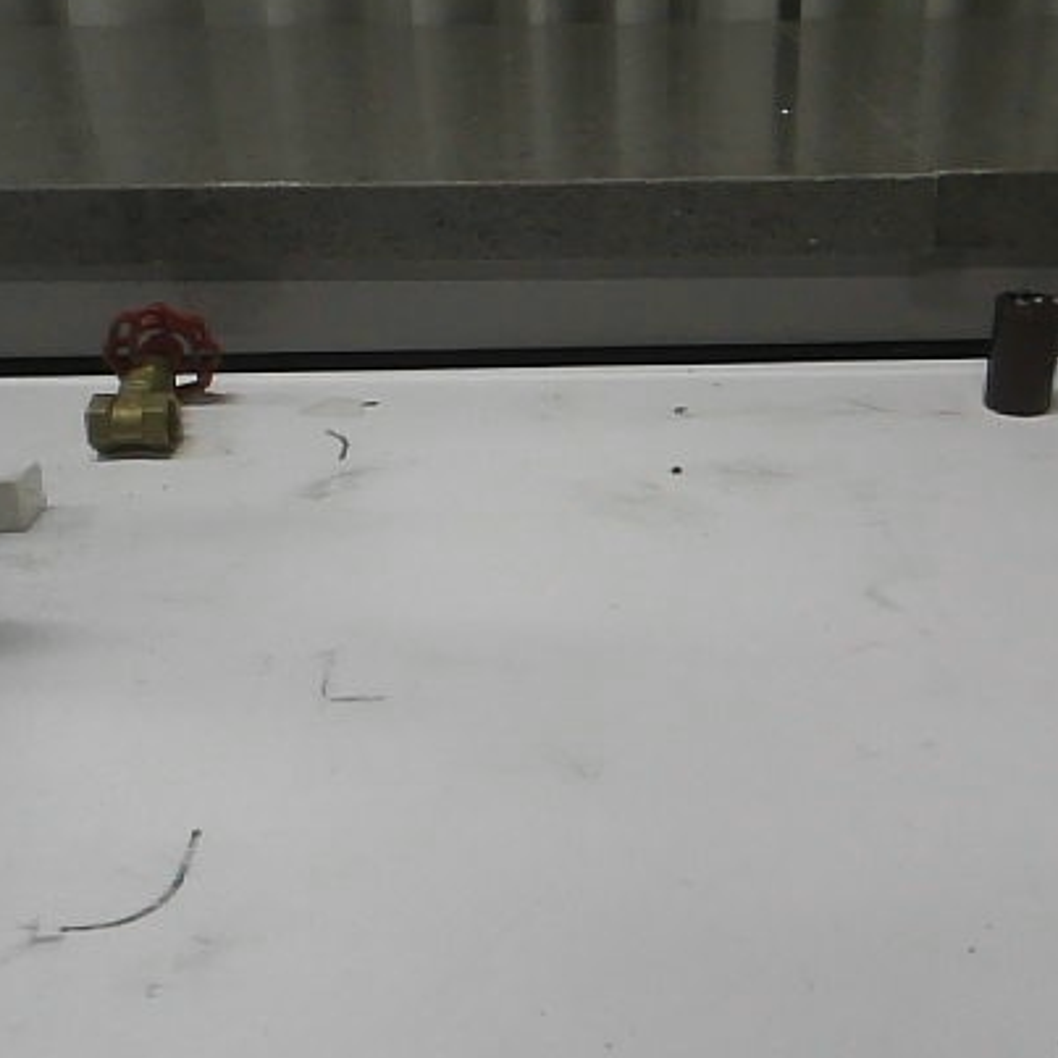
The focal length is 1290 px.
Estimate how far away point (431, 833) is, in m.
0.347
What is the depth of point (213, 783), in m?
0.367
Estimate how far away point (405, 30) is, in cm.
125.9
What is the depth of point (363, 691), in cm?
40.6
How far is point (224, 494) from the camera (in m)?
0.535
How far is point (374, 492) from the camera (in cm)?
53.5
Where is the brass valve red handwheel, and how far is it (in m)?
(161, 355), 0.598 m
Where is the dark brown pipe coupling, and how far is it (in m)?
(1027, 326), 0.574 m
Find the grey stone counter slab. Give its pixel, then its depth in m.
(746, 145), 1.242 m
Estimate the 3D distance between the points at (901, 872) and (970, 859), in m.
0.019
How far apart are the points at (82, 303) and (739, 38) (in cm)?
75.3
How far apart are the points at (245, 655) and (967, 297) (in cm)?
40.7
